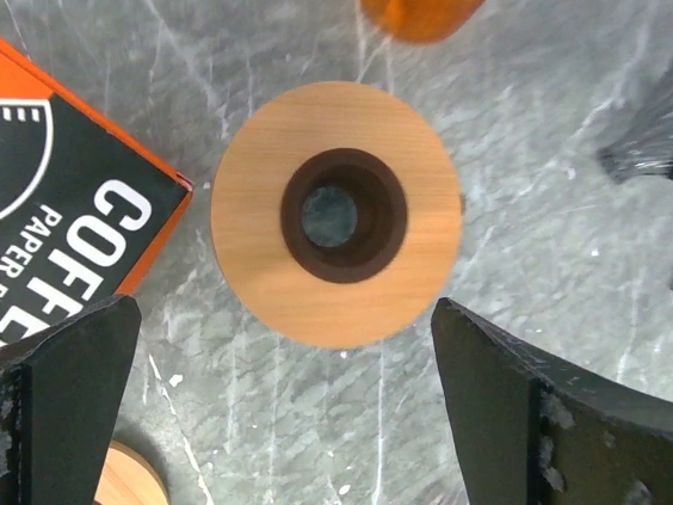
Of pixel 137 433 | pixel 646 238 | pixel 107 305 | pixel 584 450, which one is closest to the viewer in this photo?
pixel 584 450

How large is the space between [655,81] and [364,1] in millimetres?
266

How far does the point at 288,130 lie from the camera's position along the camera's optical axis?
0.22 metres

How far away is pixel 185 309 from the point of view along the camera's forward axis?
315 millimetres

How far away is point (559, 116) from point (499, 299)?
0.15m

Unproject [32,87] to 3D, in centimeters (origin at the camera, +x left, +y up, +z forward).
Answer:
(14.1, 7.6, 22.7)

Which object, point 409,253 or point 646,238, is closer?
point 409,253

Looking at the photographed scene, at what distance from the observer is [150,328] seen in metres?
0.31

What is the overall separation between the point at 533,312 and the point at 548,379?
340 mm

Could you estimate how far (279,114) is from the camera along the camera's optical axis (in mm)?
220

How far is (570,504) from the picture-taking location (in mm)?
75

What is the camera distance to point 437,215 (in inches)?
9.81

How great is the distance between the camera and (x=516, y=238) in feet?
1.30

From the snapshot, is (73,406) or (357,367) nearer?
(73,406)

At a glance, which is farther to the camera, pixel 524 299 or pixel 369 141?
pixel 524 299

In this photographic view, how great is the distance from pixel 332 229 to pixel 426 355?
0.539 feet

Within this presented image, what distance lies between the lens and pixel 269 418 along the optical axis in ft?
1.11

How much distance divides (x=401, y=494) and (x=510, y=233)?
207 millimetres

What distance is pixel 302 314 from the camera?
228 mm

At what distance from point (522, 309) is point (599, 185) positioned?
120 millimetres

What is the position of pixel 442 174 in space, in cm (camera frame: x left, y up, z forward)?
(-5.0, 3.7, 24.9)

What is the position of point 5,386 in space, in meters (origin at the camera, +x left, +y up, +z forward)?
(0.054, -0.022, 0.081)

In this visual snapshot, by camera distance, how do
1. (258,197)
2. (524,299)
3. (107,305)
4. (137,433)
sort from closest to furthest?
(107,305) < (258,197) < (137,433) < (524,299)
